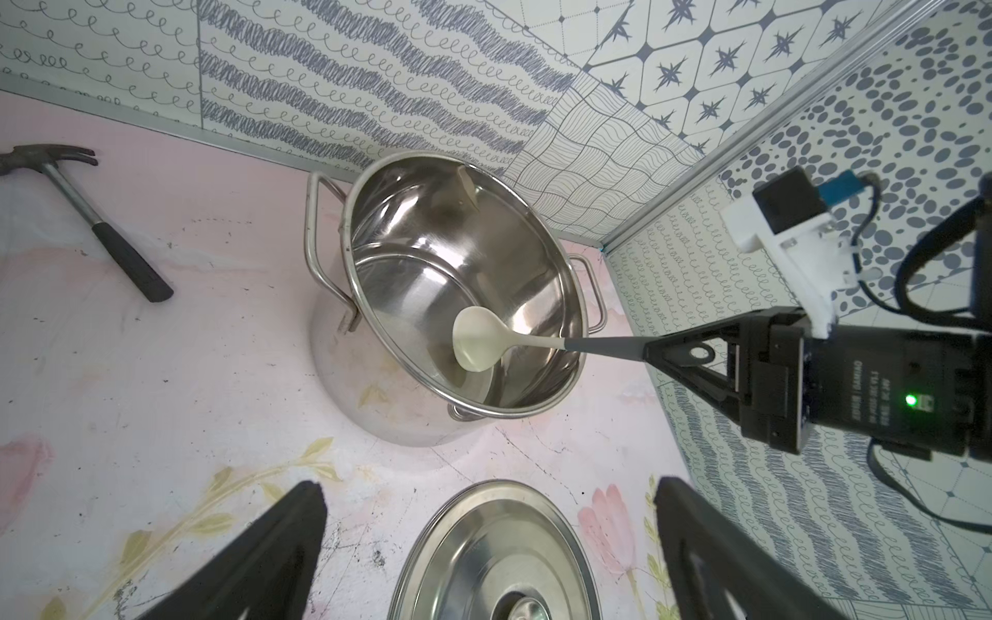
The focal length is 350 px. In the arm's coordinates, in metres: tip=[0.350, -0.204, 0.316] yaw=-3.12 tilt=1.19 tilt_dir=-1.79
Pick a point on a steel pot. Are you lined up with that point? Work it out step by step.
Steel pot: pixel (446, 244)
Spot straight below the gripper: (308, 558)
Offset right in the image ≈ 0.069 m
Offset up in the image ≈ 0.336 m
Image right, in the arm's axes = (cos(yaw), sin(yaw)) = (cos(-3.12), sin(-3.12)) = (-1.000, -0.022)
Image up, in the arm's axes = (-sin(yaw), cos(yaw)) = (0.022, -1.000)
Move = offset right × image right + offset up × image up = 0.069 × (-1.000, -0.022) + 0.336 × (0.022, -1.000) = (-0.062, -0.338) m
New position = tip + move = (0.350, -0.204) + (-0.062, -0.338) = (0.288, -0.542) m
Length of the move = √((-0.062)² + (-0.338)²) = 0.344 m
Lined up (within 0.02 m)? 0.344 ≥ 0.02, so no
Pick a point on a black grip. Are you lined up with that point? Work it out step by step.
Black grip: pixel (150, 282)
Spot straight below the gripper: (308, 558)
Offset right in the image ≈ -0.191 m
Offset up in the image ≈ 0.184 m
Image right, in the arm's axes = (cos(yaw), sin(yaw)) = (cos(-3.12), sin(-3.12)) = (-1.000, -0.022)
Image up, in the arm's axes = (-sin(yaw), cos(yaw)) = (0.022, -1.000)
Move = offset right × image right + offset up × image up = -0.191 × (-1.000, -0.022) + 0.184 × (0.022, -1.000) = (0.195, -0.180) m
New position = tip + move = (0.350, -0.204) + (0.195, -0.180) = (0.545, -0.384) m
Length of the move = √(0.195² + (-0.180)²) = 0.265 m
Lined up (within 0.02 m)? 0.265 ≥ 0.02, so no
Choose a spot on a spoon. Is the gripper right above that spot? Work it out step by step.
Spoon: pixel (483, 337)
Spot straight below the gripper: (308, 558)
Offset right in the image ≈ 0.139 m
Offset up in the image ≈ 0.223 m
Image right, in the arm's axes = (cos(yaw), sin(yaw)) = (cos(-3.12), sin(-3.12)) = (-1.000, -0.022)
Image up, in the arm's axes = (-sin(yaw), cos(yaw)) = (0.022, -1.000)
Move = offset right × image right + offset up × image up = 0.139 × (-1.000, -0.022) + 0.223 × (0.022, -1.000) = (-0.134, -0.226) m
New position = tip + move = (0.350, -0.204) + (-0.134, -0.226) = (0.216, -0.430) m
Length of the move = √((-0.134)² + (-0.226)²) = 0.263 m
Lined up (within 0.02 m)? 0.263 ≥ 0.02, so no
